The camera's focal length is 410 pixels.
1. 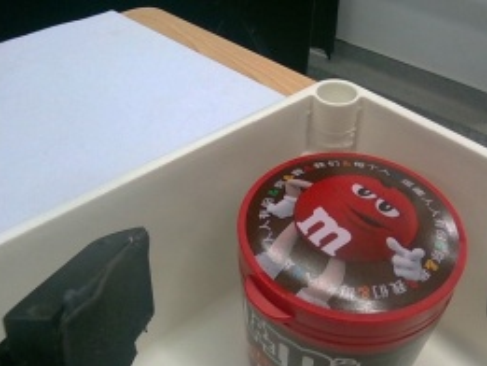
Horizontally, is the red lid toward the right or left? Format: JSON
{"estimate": "right"}
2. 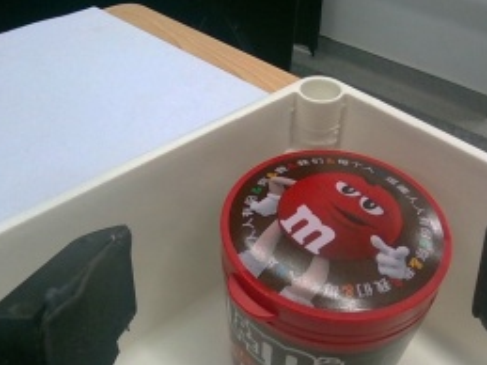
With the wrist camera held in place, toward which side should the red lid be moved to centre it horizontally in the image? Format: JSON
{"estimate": "left"}
